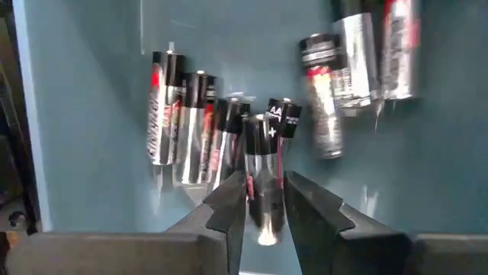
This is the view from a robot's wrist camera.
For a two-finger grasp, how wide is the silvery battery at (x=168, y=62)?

About 0.013 metres.

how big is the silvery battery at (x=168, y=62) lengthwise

I'd put the silvery battery at (x=168, y=62) at 0.050 metres.

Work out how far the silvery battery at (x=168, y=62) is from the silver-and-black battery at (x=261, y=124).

Just about 0.048 metres.

